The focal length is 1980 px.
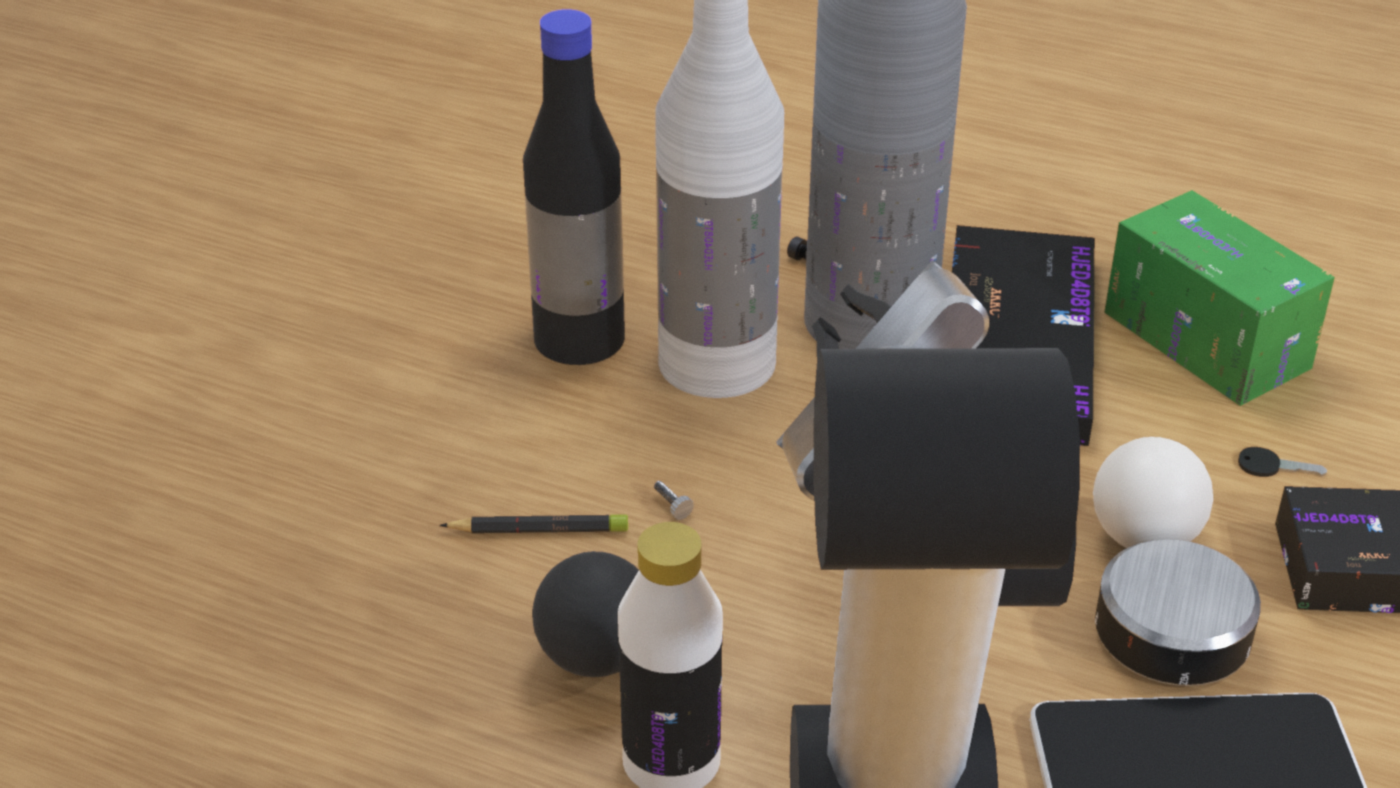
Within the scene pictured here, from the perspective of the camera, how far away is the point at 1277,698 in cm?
104.4

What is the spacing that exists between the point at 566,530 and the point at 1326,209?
0.630 meters

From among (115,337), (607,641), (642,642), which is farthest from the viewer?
(115,337)

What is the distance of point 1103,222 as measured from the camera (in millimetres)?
1410

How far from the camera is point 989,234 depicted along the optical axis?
53.42 inches

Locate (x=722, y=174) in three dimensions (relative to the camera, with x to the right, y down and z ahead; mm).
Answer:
(13, -127, 1149)

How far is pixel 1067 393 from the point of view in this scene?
645 mm

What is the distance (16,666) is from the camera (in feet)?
3.513

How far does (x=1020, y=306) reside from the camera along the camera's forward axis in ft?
4.238

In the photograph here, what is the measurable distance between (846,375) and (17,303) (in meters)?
0.849

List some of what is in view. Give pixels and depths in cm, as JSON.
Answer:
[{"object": "bottle", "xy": [670, 664], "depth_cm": 94.3}, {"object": "key", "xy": [1272, 463], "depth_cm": 120.0}]

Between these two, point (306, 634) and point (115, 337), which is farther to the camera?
point (115, 337)

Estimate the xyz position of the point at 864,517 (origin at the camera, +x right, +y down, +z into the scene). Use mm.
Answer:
(53, 40, 642)

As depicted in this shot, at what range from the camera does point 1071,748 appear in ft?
3.337

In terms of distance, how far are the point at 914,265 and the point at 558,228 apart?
0.736 ft

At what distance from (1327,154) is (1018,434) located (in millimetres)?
940

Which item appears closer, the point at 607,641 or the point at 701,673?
the point at 701,673

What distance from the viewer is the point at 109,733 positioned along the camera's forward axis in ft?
3.392
